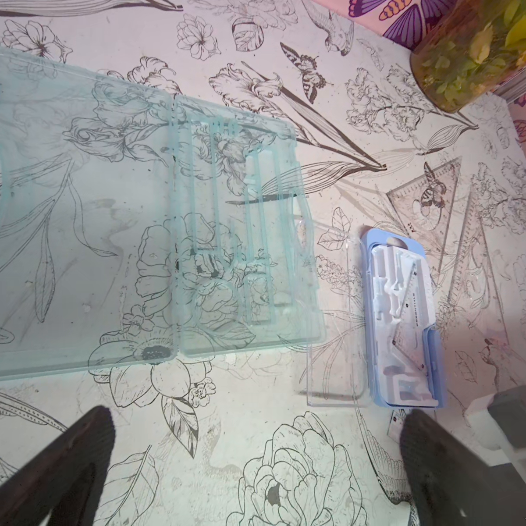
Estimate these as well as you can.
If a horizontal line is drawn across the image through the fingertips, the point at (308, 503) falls below it.
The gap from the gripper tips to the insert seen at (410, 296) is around 343 millimetres.
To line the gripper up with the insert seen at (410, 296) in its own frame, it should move 194 millimetres right and 124 millimetres down.
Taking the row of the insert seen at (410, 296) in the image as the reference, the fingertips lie below it.
